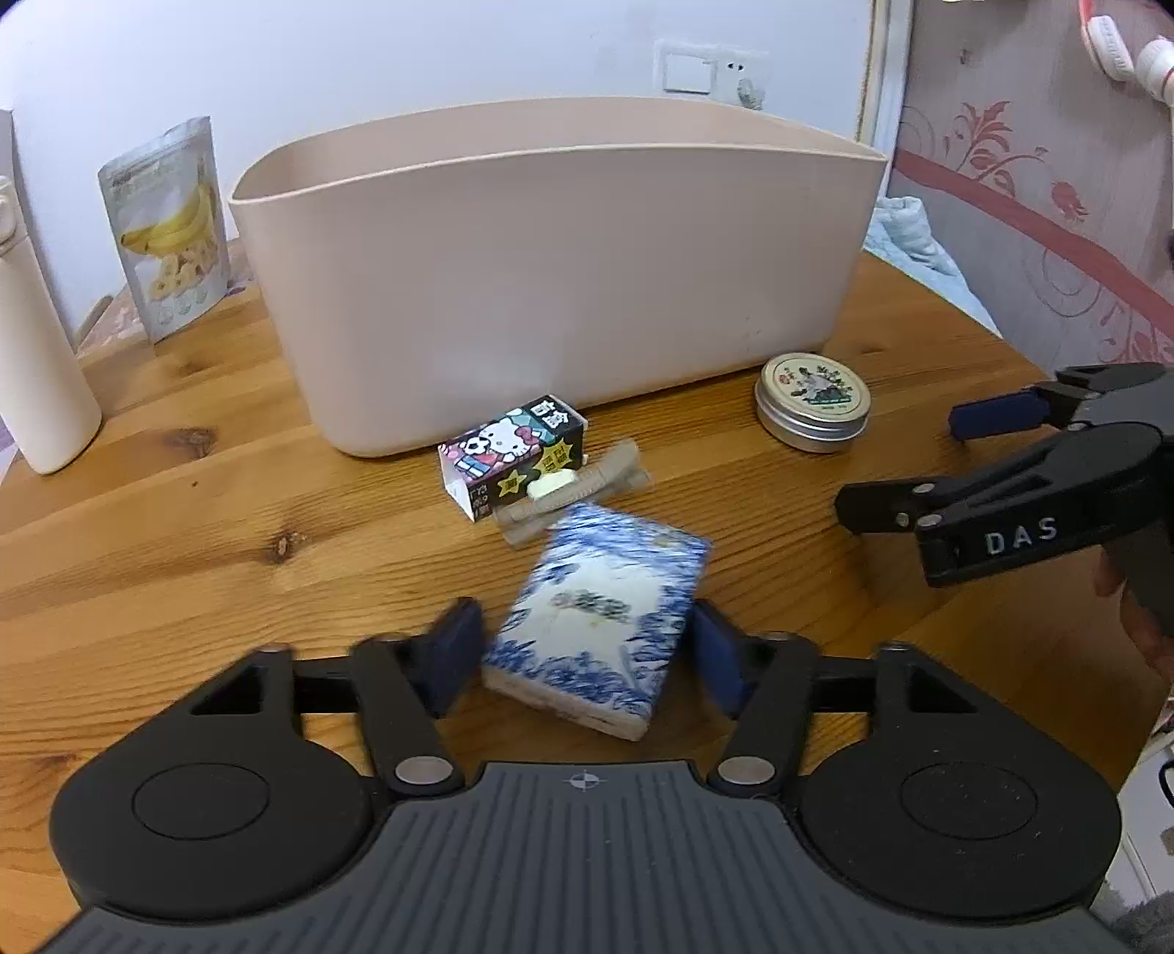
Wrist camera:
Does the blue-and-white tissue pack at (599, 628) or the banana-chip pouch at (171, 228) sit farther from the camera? The banana-chip pouch
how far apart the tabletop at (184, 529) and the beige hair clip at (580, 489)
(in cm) Approx. 17.2 centimetres
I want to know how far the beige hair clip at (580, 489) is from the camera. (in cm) Approx. 19.6 centimetres
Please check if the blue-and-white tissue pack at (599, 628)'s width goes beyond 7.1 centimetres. No
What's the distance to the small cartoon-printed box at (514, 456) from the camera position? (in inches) Approx. 7.4 inches
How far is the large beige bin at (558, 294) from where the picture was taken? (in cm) Approx. 18.2 centimetres
